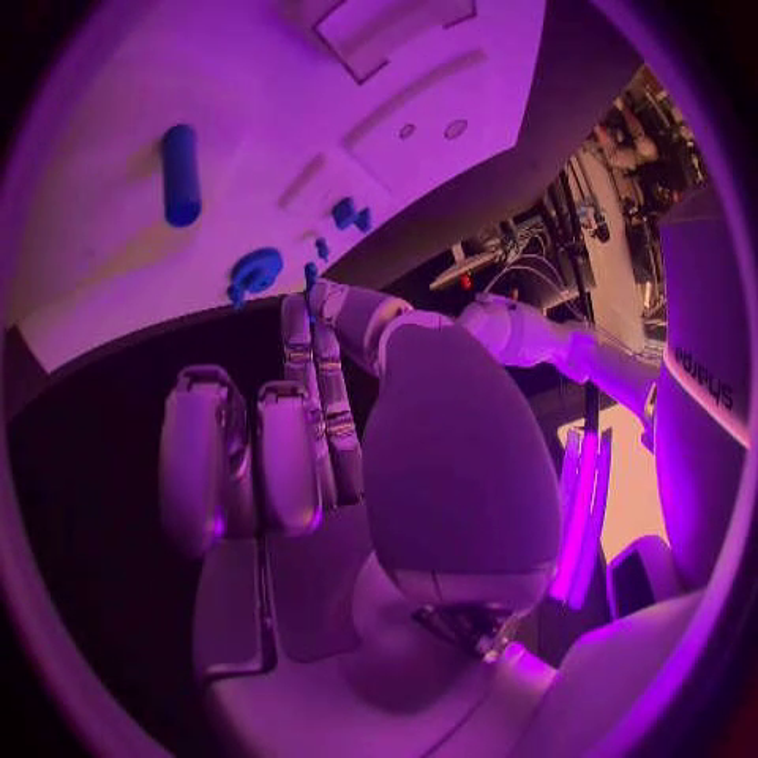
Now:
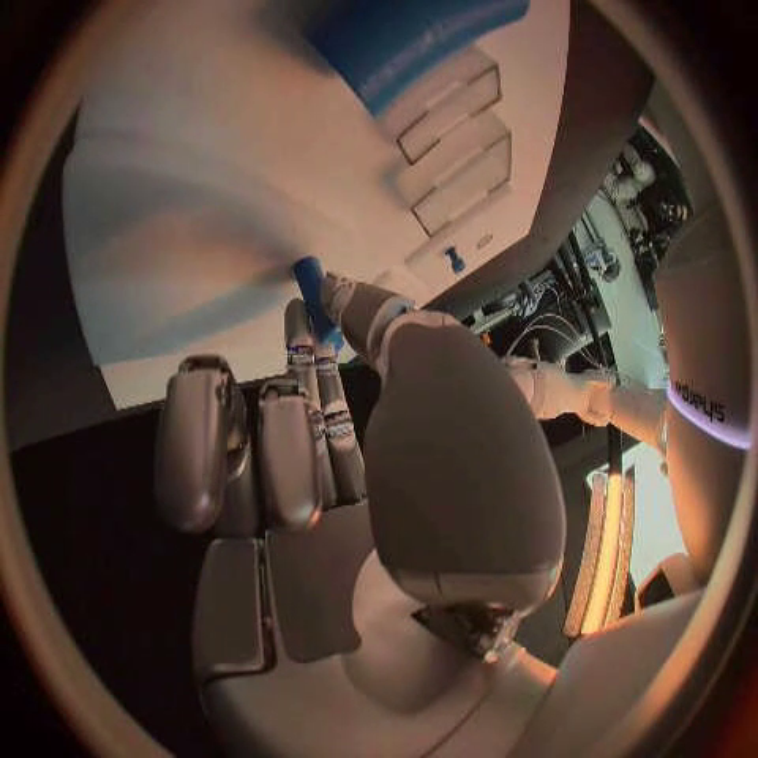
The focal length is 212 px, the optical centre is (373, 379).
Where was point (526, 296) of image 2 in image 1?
[510, 239]
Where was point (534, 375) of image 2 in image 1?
[512, 316]
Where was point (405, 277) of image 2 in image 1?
[347, 168]
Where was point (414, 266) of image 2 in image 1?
[357, 151]
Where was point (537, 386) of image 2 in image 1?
[515, 328]
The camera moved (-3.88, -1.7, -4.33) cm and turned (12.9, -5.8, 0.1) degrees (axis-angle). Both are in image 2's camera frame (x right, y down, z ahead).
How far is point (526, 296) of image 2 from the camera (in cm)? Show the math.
Same point in image 1: (510, 239)
Lens distortion: too large to triangulate
Estimated depth ≈ 116.8 cm
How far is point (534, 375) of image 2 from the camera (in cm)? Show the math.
Same point in image 1: (512, 316)
Lens distortion: too large to triangulate
Estimated depth ≈ 39.4 cm
